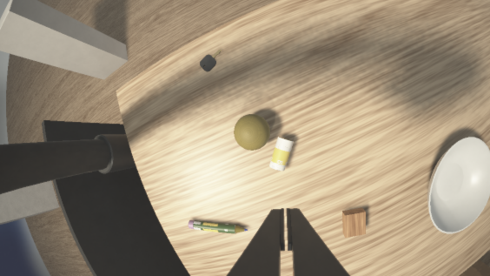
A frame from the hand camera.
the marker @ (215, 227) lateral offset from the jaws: 11.8 centimetres left
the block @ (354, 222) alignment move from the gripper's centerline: 12.1 centimetres right; 16.3 centimetres down
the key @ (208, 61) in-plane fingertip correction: 13.4 centimetres left; 10.6 centimetres up
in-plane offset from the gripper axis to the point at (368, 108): 14.8 centimetres right; 2.3 centimetres up
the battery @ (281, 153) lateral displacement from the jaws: 0.2 centimetres left
